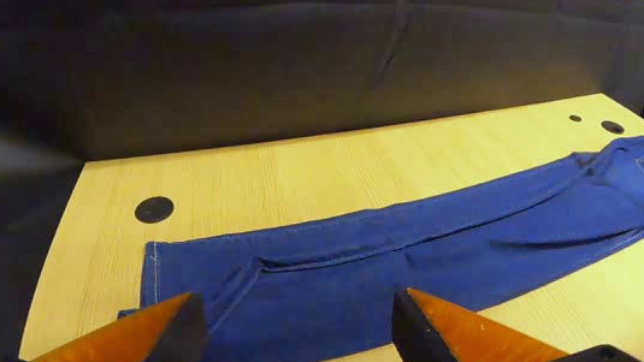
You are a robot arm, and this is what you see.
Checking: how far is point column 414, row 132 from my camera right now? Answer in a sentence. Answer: Its depth is about 593 millimetres.
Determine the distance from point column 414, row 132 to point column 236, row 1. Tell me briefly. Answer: Around 361 millimetres, point to point.
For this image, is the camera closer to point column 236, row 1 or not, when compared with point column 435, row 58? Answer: Yes.
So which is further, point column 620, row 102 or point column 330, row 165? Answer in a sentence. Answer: Point column 620, row 102 is the more distant one.
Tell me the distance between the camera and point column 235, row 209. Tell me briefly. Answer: Around 473 millimetres.
